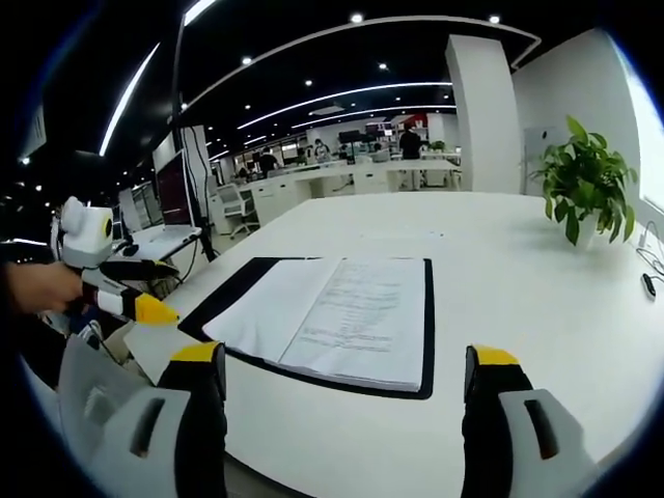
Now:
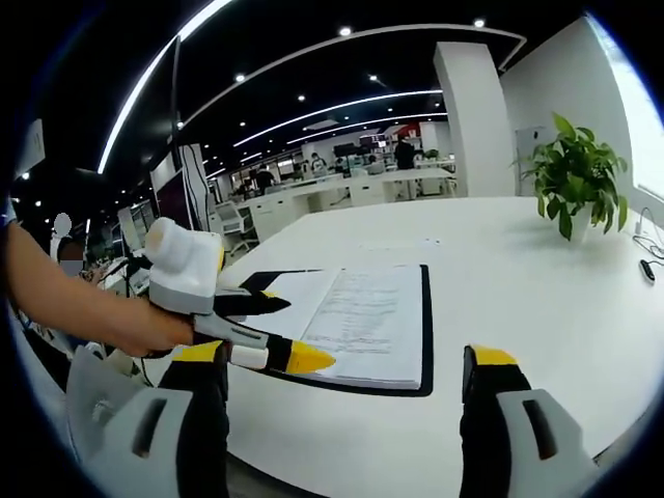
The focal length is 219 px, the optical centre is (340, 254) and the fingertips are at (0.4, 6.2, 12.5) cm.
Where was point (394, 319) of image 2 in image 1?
[396, 314]
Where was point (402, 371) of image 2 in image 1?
[401, 372]
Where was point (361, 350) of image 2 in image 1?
[360, 346]
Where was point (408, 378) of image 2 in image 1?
[407, 379]
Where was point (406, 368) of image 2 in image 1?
[405, 368]
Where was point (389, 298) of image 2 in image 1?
[391, 292]
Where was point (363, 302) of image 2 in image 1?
[364, 295]
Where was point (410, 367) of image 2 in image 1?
[410, 368]
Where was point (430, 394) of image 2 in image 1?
[429, 397]
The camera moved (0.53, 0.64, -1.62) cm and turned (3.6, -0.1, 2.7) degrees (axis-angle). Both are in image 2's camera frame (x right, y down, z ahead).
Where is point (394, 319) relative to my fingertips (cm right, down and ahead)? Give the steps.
Match in image 1: (396, 314)
Lens distortion: small
Without the rotation = (396, 314) rotated by (-3.6, 0.1, -2.7) degrees = (401, 326)
Parallax in x = 401 - 394 = 7 px, too small to triangulate
Depth ~ 32.5 cm
Right of the camera ~ 8.4 cm
Down from the camera ~ 10.1 cm
Offset = (right, down, depth) - fingertips = (8.4, 10.1, 32.5) - (0.4, 6.2, 12.5) = (8.0, 3.9, 20.0) cm
If I closed now, would that point be between the fingertips? no
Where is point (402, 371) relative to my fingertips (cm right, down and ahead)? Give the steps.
Match in image 1: (401, 372)
Lens distortion: large, but it has little effect on this depth
Without the rotation = (401, 372) rotated by (-3.6, 0.1, -2.7) degrees = (410, 387)
Parallax in y = 387 - 371 = 16 px
Pixels from centre = 387 - 254 = 133 px
Depth = (focal length * move down - pixels from centre * move ahead) / parallax = (219 * 0.64 - 133 * (-1.62)) / 16 = (140.16 - (-215.46)) / 16 = 355.62 / 16 = 22.2 cm
Right of the camera ~ 7.1 cm
Down from the camera ~ 13.7 cm
Offset = (right, down, depth) - fingertips = (7.1, 13.7, 22.2) - (0.4, 6.2, 12.5) = (6.7, 7.5, 9.7) cm
If I closed now, would that point be between the fingertips? no
